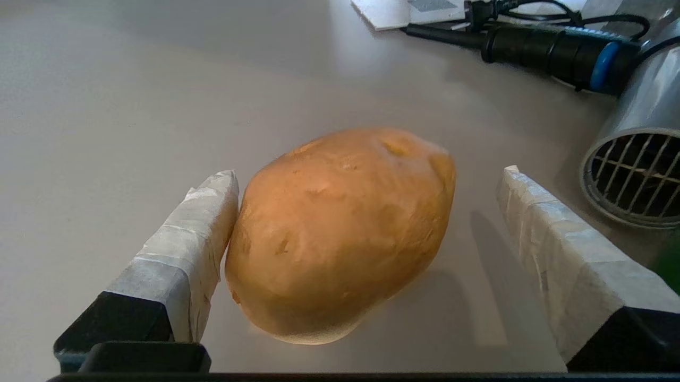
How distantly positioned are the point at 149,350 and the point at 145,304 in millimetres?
14

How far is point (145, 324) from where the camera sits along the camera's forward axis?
64 millimetres

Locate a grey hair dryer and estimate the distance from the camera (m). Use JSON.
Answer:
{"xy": [632, 164], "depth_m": 0.156}

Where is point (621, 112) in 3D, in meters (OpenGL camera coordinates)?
(0.136, 0.038, -0.164)

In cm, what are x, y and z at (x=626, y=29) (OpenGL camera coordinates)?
(23.5, 13.3, -28.0)

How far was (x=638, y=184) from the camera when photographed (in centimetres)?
15.7

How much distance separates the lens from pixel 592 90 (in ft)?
0.837

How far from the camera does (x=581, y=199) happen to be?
0.187 meters

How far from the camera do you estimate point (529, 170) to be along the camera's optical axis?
20.1 cm

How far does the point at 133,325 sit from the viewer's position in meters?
0.064

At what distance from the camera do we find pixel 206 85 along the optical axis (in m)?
0.221

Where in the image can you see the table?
[105, 105]

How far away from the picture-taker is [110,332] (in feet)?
0.203
